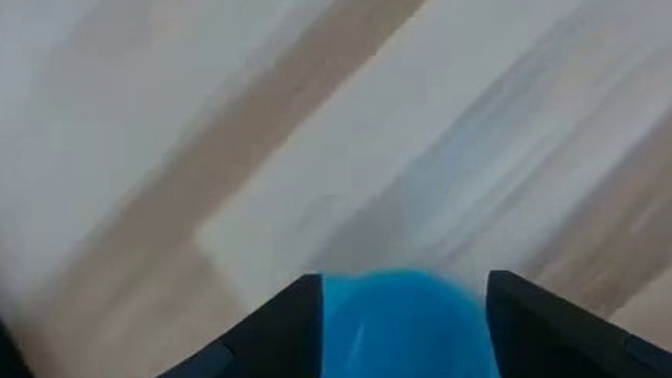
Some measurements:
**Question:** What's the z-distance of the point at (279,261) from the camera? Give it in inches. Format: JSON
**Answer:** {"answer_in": 10.4}

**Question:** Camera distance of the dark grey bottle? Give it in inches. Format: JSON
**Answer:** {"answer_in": null}

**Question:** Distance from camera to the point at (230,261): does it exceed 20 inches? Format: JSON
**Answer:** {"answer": false}

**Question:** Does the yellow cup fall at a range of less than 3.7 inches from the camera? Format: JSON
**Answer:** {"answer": null}

